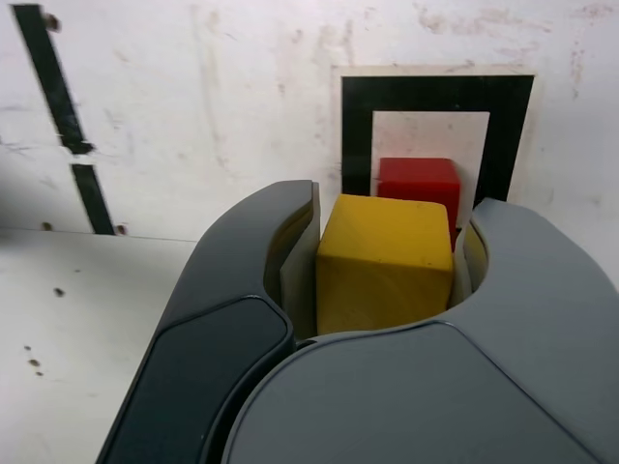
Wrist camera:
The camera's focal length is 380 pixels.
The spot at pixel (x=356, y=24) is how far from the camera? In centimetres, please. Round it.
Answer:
19 centimeters
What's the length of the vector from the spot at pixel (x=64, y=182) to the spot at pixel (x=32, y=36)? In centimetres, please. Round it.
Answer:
9 centimeters
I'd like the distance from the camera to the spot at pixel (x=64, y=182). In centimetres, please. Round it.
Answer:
27 centimeters
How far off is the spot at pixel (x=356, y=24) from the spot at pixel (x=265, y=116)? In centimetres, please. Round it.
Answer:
7 centimeters
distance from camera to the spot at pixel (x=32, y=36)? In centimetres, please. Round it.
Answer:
22 centimeters
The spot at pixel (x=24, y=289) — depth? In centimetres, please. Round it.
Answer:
33 centimeters
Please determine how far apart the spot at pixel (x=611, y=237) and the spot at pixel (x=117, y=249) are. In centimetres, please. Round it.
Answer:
33 centimeters
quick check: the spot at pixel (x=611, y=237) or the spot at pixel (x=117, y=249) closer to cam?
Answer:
The spot at pixel (x=611, y=237)
